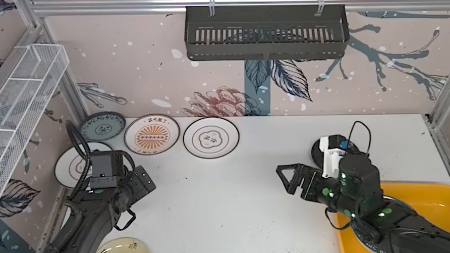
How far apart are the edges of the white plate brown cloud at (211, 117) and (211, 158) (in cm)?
15.3
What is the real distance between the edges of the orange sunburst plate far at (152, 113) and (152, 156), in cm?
16.6
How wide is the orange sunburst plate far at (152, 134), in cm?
18.2
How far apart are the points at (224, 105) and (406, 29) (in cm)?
58.7
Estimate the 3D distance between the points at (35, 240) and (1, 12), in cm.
57.5
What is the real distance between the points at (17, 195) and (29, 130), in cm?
22.9
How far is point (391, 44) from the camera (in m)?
1.070
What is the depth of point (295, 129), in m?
1.214
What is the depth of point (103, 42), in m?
1.058
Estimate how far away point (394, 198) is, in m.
0.992
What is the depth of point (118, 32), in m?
1.031
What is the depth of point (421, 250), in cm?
55.6
